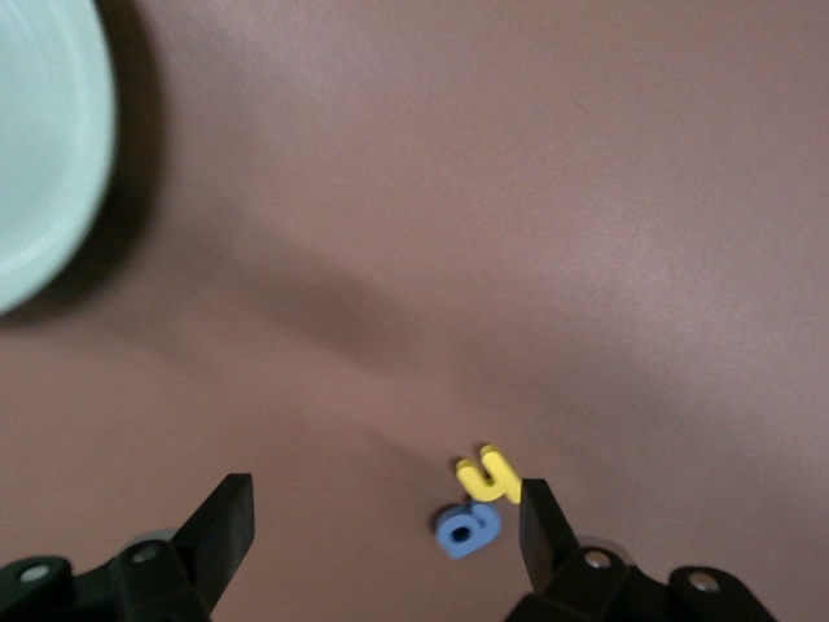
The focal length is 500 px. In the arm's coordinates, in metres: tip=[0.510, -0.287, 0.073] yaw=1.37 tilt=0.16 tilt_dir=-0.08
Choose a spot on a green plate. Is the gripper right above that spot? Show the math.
Green plate: at (56, 70)
Spot straight below the gripper: (393, 404)
Gap right in the picture ≈ -0.130 m
Gap up in the picture ≈ 0.151 m
Picture right, in the arm's axes = (cos(yaw), sin(yaw)) = (cos(1.37), sin(1.37)) = (0.199, 0.980)
Picture up, in the arm's axes = (-sin(yaw), cos(yaw)) = (-0.980, 0.199)
Move = gap right × picture right + gap up × picture up = -0.130 × (0.199, 0.980) + 0.151 × (-0.980, 0.199) = (-0.174, -0.097) m
Target = tip + move = (0.510, -0.287) + (-0.174, -0.097) = (0.336, -0.384) m
Distance to move = √((-0.174)² + (-0.097)²) = 0.199 m
Lined up (within 0.02 m)? 0.199 ≥ 0.02, so no
